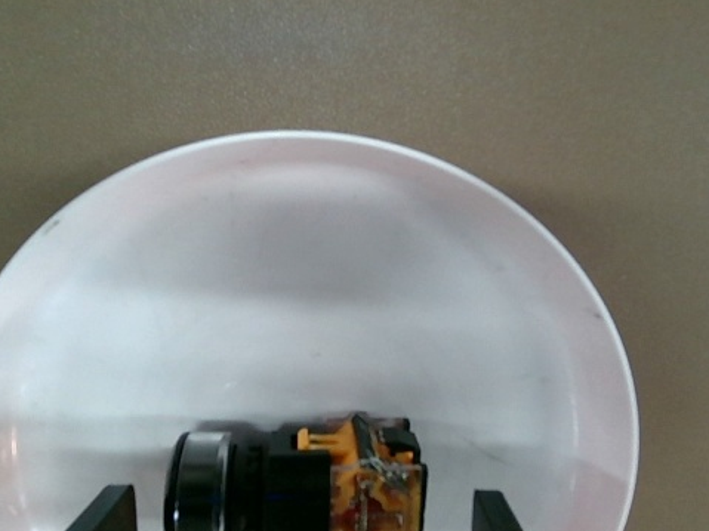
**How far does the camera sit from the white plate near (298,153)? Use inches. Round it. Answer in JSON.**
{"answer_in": 6}

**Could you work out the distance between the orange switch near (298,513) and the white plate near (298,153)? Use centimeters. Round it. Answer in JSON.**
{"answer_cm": 9}

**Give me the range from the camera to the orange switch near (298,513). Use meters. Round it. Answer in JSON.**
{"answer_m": 0.14}

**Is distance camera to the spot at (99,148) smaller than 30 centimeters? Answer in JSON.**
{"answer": true}

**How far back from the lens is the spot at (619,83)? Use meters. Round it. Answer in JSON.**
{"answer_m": 0.16}

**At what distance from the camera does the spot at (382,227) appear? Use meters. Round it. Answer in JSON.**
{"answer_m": 0.15}

